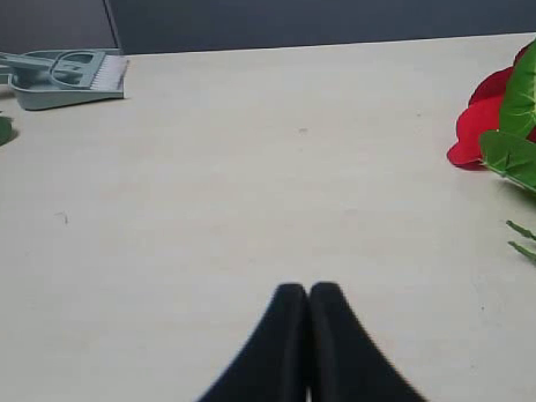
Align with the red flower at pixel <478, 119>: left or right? right
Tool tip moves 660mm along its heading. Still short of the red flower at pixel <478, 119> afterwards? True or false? false
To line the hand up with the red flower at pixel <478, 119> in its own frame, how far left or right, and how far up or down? right: 136mm, down: 42mm
